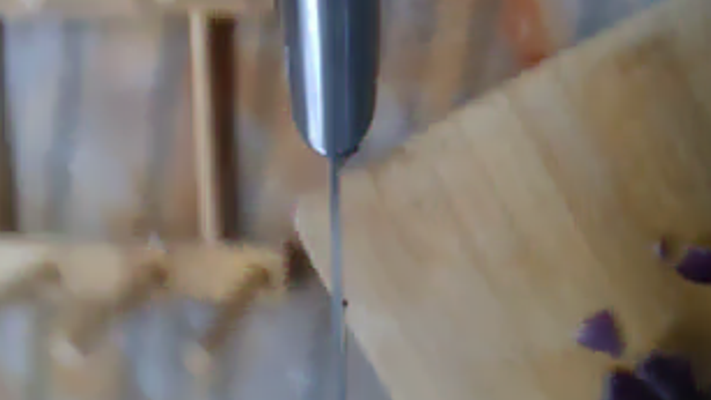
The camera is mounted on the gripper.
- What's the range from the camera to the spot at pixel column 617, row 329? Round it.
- 0.40 metres
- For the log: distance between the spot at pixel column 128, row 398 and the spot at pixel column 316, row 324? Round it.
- 0.09 metres
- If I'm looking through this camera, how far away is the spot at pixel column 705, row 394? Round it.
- 0.40 metres
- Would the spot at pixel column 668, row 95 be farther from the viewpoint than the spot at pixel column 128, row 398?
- no
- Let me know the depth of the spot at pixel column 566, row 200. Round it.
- 0.39 metres
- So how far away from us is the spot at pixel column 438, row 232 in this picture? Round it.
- 0.40 metres
